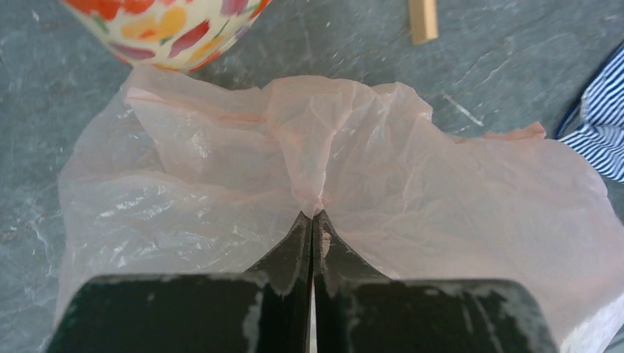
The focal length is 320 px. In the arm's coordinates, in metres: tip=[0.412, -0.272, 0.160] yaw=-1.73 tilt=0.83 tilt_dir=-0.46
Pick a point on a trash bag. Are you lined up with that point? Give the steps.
Trash bag: at (202, 162)
Where the gripper would land if lowered vertically: (263, 183)
Gap right in the image ≈ -0.049 m
Gap up in the image ≈ 0.022 m
Image right, in the arm's axes = (cos(yaw), sin(yaw)) = (cos(-1.73), sin(-1.73)) = (-0.159, -0.987)
Image up, in the arm's axes = (-sin(yaw), cos(yaw)) = (0.987, -0.159)
Move = gap right × image right + gap up × image up = -0.049 × (-0.159, -0.987) + 0.022 × (0.987, -0.159) = (0.030, 0.045) m
Goal = tip + move = (0.412, -0.272) + (0.030, 0.045) = (0.442, -0.227) m
Length of the move = √(0.030² + 0.045²) = 0.054 m
Lined up (within 0.02 m)? 0.054 ≥ 0.02, so no
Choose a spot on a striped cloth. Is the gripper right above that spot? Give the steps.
Striped cloth: at (597, 137)
Where the gripper would land if lowered vertically: (263, 183)
Gap right in the image ≈ 0.425 m
Gap up in the image ≈ 0.043 m
Image right, in the arm's axes = (cos(yaw), sin(yaw)) = (cos(-1.73), sin(-1.73)) = (-0.159, -0.987)
Image up, in the arm's axes = (-sin(yaw), cos(yaw)) = (0.987, -0.159)
Move = gap right × image right + gap up × image up = 0.425 × (-0.159, -0.987) + 0.043 × (0.987, -0.159) = (-0.025, -0.426) m
Goal = tip + move = (0.412, -0.272) + (-0.025, -0.426) = (0.387, -0.698) m
Length of the move = √((-0.025)² + (-0.426)²) = 0.427 m
Lined up (within 0.02 m)? 0.427 ≥ 0.02, so no
